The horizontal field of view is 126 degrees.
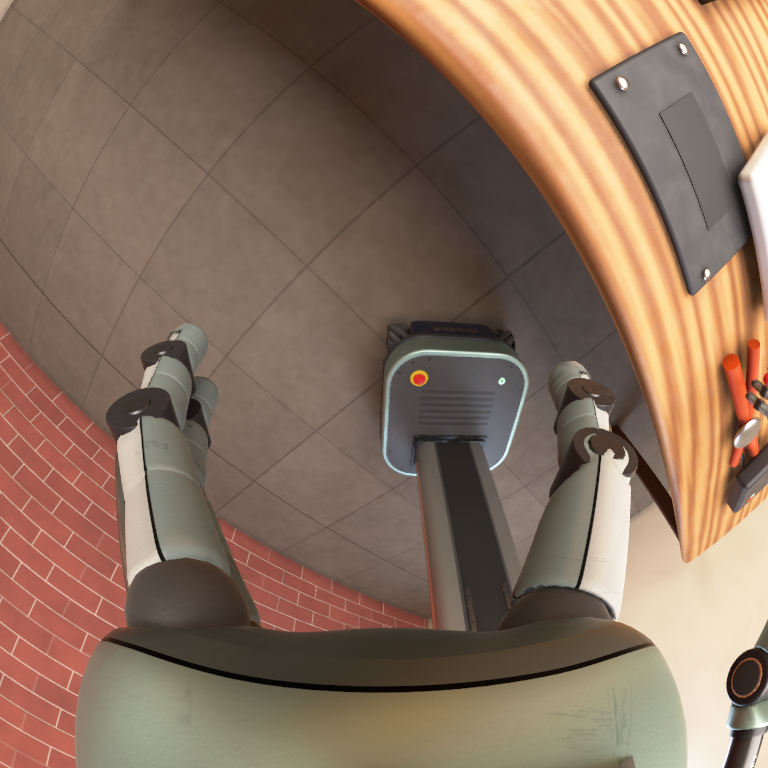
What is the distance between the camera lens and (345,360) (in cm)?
118.9

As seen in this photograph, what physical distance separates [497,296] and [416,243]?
0.315 m

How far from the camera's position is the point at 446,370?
36.55 inches

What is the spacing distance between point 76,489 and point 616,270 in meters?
1.888

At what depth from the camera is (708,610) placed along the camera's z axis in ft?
3.283

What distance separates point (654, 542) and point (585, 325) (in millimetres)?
1558

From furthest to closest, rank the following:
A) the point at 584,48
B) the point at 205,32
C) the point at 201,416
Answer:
the point at 205,32, the point at 584,48, the point at 201,416

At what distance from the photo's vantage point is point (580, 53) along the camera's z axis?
0.203 metres

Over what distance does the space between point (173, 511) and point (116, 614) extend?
162.3 centimetres

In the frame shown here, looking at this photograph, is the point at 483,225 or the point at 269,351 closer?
the point at 483,225

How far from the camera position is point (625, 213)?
0.960ft

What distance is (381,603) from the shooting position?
2134 millimetres

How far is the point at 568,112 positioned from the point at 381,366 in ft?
3.288

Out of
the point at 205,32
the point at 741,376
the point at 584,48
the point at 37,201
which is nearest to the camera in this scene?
the point at 584,48

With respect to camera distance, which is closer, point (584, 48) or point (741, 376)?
point (584, 48)

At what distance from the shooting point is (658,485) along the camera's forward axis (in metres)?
1.019

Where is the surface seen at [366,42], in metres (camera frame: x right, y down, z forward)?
(-0.050, -0.975, 0.661)

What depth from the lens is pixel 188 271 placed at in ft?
3.307

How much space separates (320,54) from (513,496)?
192.0 centimetres

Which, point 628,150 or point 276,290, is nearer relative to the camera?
point 628,150

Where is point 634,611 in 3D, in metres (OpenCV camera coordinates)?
(1.445, 1.312, 1.350)

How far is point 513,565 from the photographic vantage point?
66.0 centimetres

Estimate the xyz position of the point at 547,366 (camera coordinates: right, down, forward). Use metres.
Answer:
(0.608, -0.065, 1.207)
